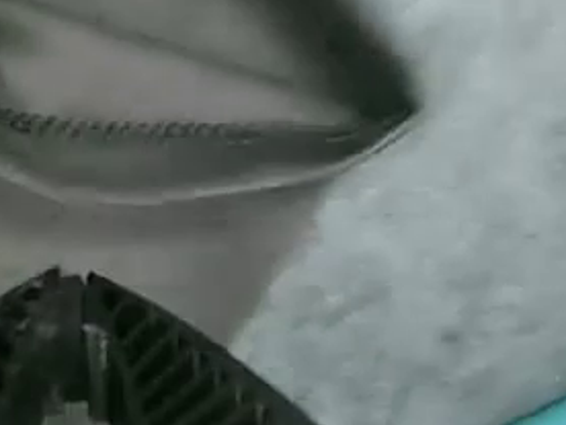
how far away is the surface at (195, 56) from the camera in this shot 16.6 centimeters
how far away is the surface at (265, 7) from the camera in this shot 16.7 centimeters
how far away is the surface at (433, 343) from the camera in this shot 19.7 centimeters
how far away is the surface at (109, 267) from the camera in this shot 17.1 centimeters
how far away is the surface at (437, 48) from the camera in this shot 17.7 centimeters
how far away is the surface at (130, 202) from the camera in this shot 16.8 centimeters
